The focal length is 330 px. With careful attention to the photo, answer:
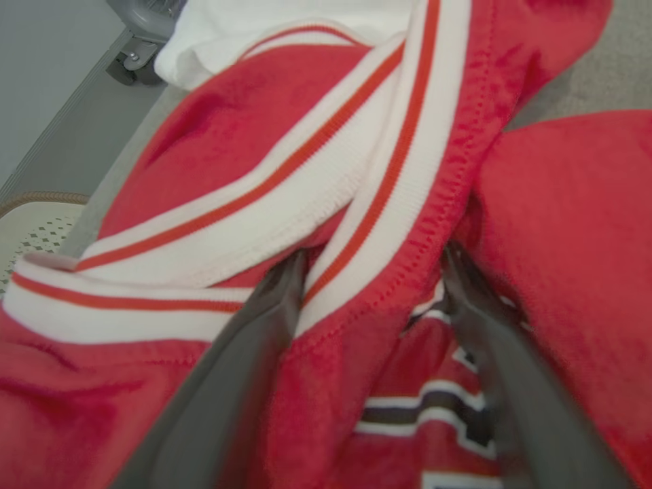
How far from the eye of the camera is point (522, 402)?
64mm

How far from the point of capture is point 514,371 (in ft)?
0.23

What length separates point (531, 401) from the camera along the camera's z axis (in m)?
0.06

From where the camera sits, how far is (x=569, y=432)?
0.182ft

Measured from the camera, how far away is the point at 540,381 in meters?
0.07

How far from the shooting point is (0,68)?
577 millimetres

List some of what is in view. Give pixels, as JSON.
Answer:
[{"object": "white perforated basket", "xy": [11, 231]}, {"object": "garment", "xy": [609, 244]}]
